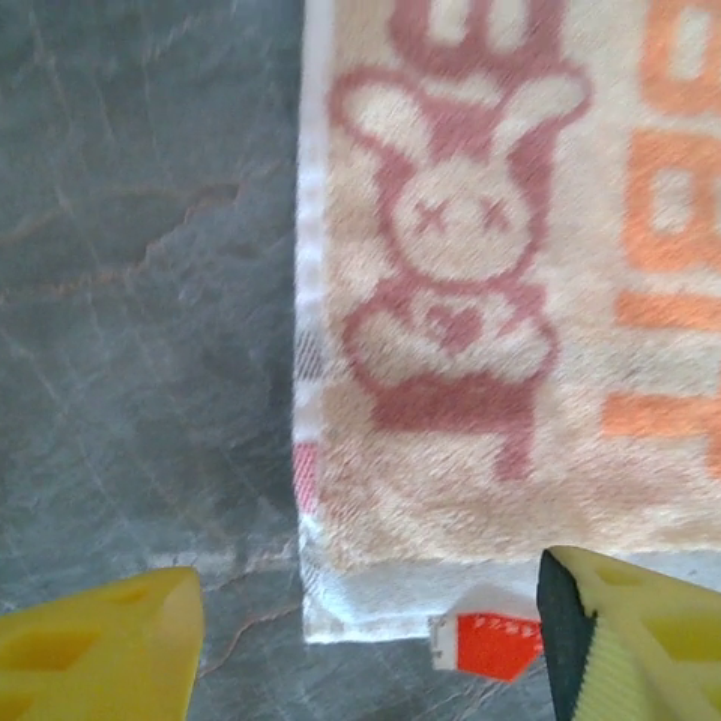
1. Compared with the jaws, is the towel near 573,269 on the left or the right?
right
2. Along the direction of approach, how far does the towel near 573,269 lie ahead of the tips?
approx. 7 cm
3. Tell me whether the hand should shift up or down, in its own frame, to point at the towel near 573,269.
up
